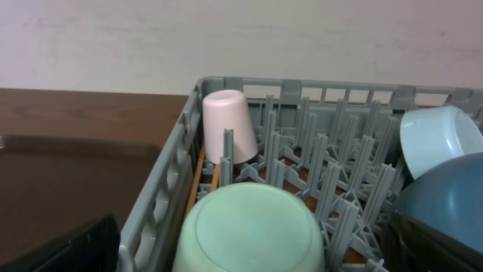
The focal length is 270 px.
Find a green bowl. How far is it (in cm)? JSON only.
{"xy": [253, 236], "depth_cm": 17.4}
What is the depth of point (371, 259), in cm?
24.4
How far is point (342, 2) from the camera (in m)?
0.511
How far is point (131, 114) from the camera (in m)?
0.524
